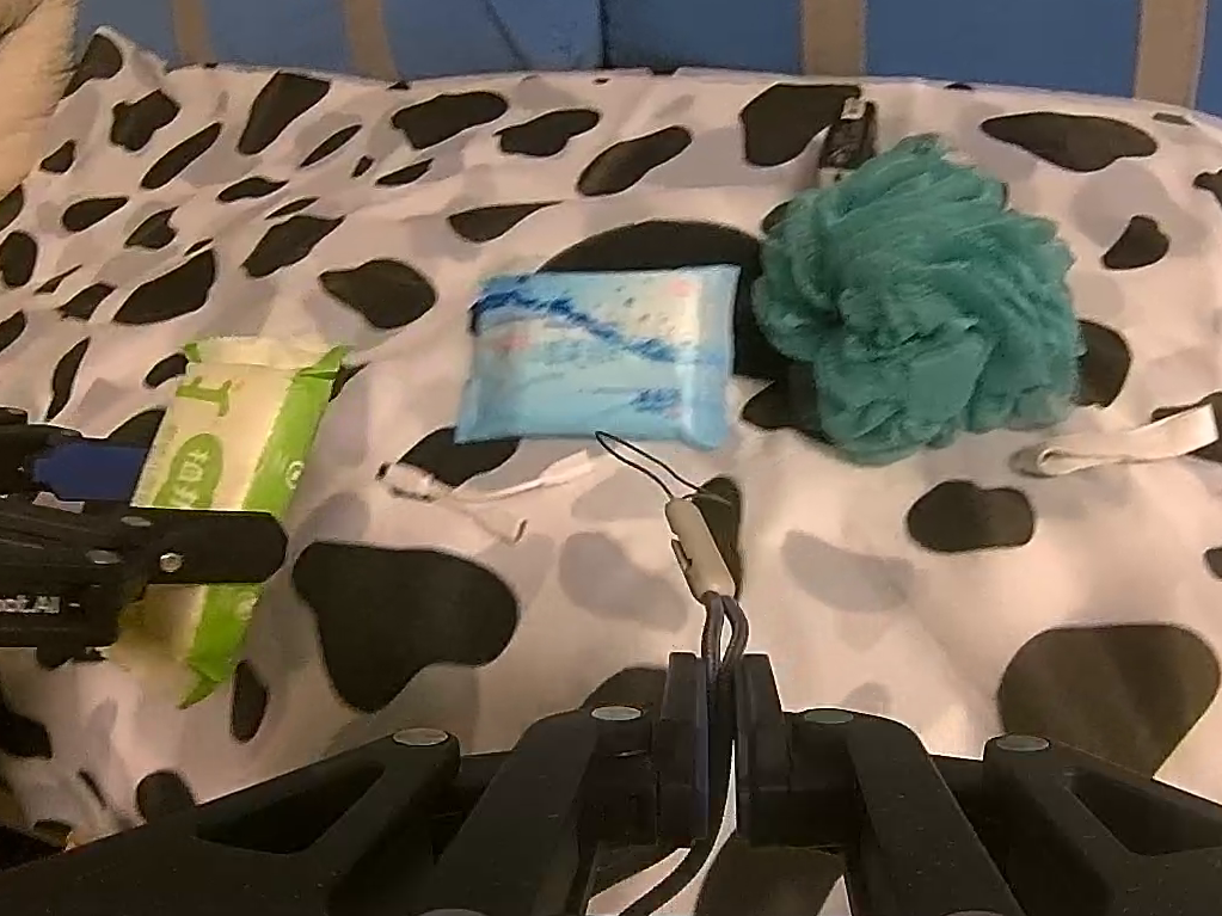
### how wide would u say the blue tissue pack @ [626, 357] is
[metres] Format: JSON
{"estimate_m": 0.073}

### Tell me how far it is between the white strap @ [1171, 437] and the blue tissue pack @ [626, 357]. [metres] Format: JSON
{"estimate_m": 0.234}

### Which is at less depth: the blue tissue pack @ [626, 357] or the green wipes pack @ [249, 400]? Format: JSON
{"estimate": "green wipes pack"}

